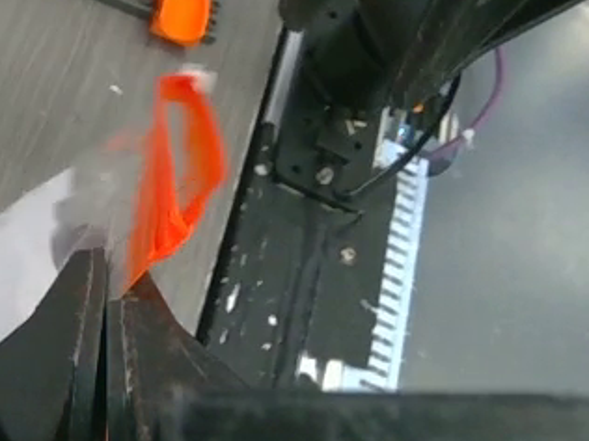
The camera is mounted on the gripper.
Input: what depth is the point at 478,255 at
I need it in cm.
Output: 61.2 centimeters
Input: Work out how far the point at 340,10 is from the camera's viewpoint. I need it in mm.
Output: 597 millimeters
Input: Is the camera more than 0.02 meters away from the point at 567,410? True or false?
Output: true
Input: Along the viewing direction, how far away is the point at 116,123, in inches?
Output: 19.8 inches
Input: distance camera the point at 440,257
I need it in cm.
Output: 59.5 centimeters
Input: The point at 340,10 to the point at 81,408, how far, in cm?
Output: 54.9 centimeters
